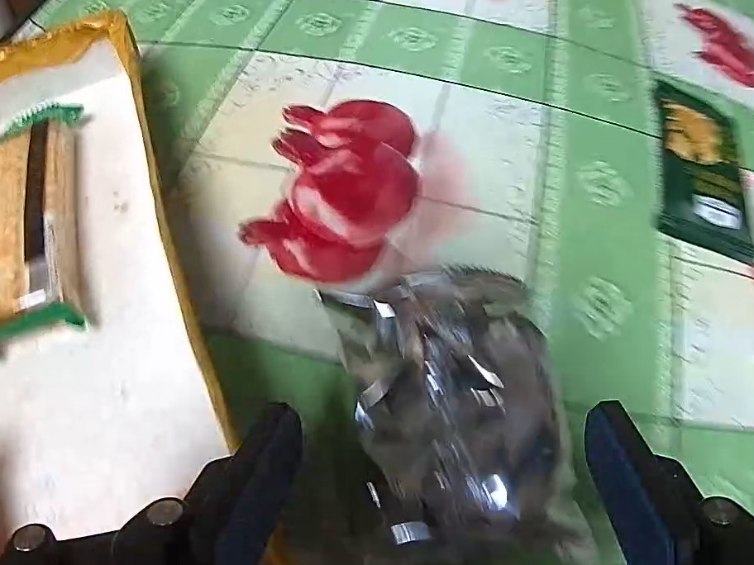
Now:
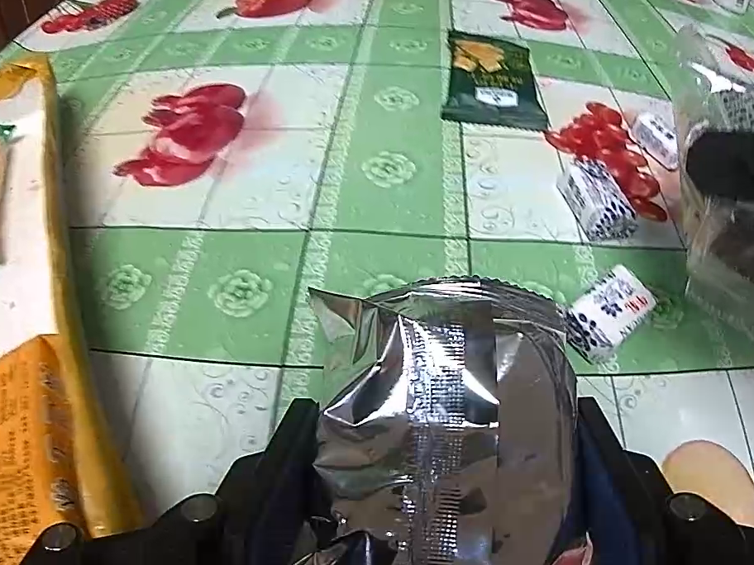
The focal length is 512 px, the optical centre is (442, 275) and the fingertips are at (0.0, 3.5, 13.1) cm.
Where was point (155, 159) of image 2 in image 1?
[297, 225]
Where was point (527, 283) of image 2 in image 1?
[726, 481]
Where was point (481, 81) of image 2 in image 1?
[700, 183]
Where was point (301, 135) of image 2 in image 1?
[497, 228]
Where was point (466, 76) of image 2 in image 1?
[683, 169]
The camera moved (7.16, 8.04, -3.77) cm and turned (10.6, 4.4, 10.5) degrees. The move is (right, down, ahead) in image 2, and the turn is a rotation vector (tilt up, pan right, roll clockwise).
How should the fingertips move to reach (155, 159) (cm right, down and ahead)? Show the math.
Same point in image 1: (297, 225)
Lens distortion: too large to triangulate
Depth by eye ≈ 20.9 cm
Right of the camera ≈ -13.5 cm
Down from the camera ≈ -5.5 cm
Offset = (right, down, depth) - fingertips = (-13.5, -5.5, 20.9) - (0.0, 3.5, 13.1) = (-13.5, -9.0, 7.8) cm
Between the fingers? no
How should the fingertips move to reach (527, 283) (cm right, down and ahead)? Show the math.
Same point in image 1: (726, 481)
Lens distortion: too large to triangulate
Depth by eye ≈ 18.3 cm
Right of the camera = (x - centre x) × depth / focal length = (527 - 442) × 18.3 / 512 = 3.0 cm
Down from the camera = (y - centre y) × depth / focal length = (283 - 275) × 18.3 / 512 = 0.3 cm
Offset = (right, down, depth) - fingertips = (3.0, 0.3, 18.3) - (0.0, 3.5, 13.1) = (3.0, -3.2, 5.2) cm
Between the fingers? no
